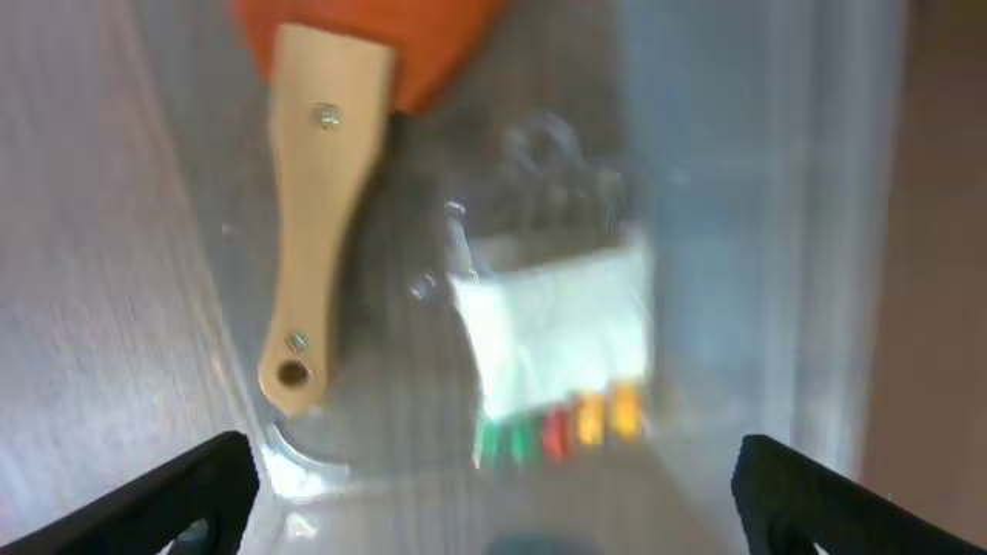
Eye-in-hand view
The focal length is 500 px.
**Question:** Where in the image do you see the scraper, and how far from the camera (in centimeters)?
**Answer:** (323,232), 16.5 cm

